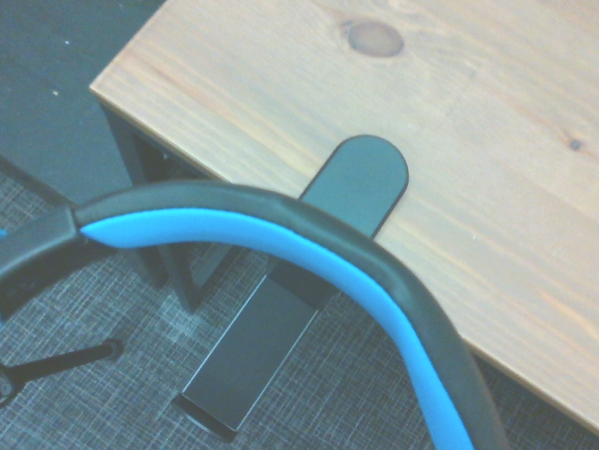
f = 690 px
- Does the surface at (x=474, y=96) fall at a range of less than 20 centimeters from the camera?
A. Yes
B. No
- B. No
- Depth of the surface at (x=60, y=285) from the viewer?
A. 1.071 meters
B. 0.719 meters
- A. 1.071 meters
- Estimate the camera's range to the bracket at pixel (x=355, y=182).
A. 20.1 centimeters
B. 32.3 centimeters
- B. 32.3 centimeters
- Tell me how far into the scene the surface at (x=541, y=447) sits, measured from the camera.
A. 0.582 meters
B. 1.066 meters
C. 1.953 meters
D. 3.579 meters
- B. 1.066 meters
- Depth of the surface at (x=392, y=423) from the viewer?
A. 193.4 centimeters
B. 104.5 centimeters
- B. 104.5 centimeters
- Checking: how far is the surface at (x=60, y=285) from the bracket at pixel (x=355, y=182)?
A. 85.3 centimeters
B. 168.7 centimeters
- A. 85.3 centimeters
